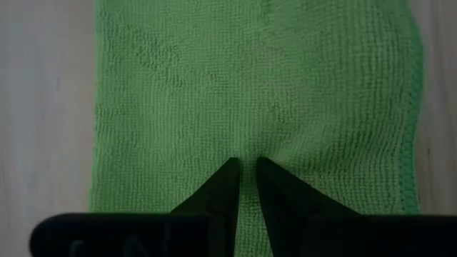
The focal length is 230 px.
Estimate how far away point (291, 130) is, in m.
0.101
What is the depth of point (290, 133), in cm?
10.2
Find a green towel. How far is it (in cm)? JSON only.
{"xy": [280, 79], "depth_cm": 10.2}
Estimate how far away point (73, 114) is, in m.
0.129
